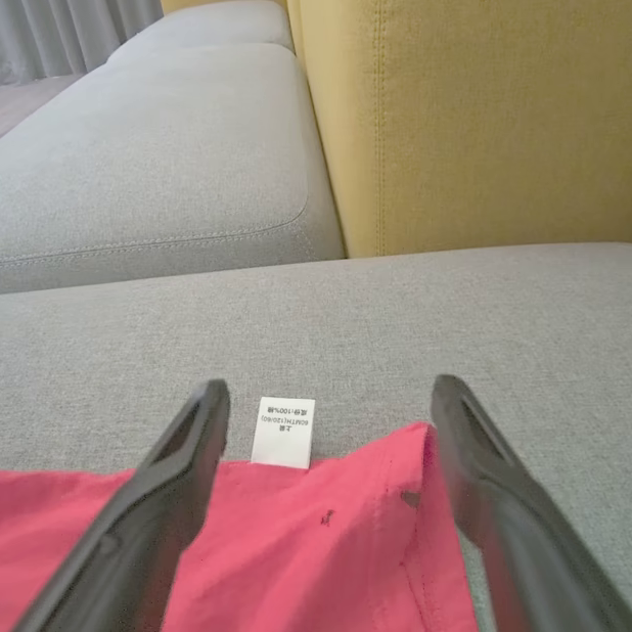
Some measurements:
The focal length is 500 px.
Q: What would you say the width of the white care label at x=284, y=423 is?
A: 0.025 metres
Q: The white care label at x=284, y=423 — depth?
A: 0.230 metres
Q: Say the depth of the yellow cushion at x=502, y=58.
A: 0.391 metres
